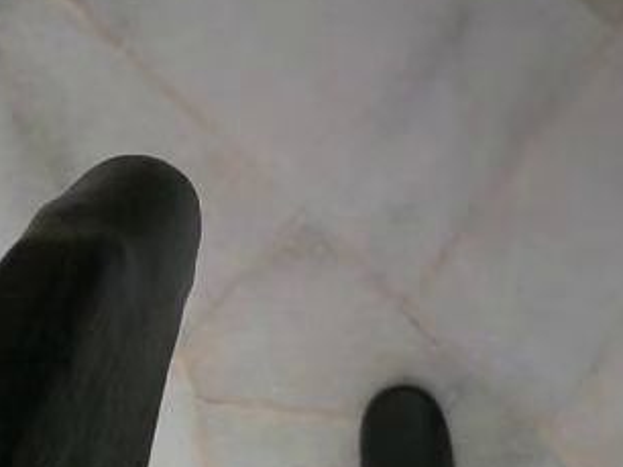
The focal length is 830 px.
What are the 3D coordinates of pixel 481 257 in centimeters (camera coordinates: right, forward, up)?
(11.9, 56.6, -1.8)

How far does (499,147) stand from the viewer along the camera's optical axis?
0.566 meters

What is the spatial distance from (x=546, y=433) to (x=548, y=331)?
0.226 feet

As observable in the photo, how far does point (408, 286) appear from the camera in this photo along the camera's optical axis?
0.569 m

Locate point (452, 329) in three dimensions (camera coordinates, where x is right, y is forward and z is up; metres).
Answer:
(0.098, 0.566, -0.066)

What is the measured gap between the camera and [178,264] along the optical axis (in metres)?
0.095

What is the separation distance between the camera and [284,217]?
1.874 feet

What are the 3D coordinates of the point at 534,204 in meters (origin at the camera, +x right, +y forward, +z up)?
(0.157, 0.564, 0.019)

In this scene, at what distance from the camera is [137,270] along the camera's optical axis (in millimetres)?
81

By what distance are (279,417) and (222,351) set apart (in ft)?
0.192

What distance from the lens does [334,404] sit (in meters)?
0.570

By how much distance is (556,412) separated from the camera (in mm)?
559

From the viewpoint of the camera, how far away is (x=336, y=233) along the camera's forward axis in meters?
0.571

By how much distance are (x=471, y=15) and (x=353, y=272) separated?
0.200 metres

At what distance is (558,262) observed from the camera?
1.844 feet

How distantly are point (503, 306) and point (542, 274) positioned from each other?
0.035m

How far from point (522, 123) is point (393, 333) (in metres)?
0.172

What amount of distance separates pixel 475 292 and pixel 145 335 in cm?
50.1
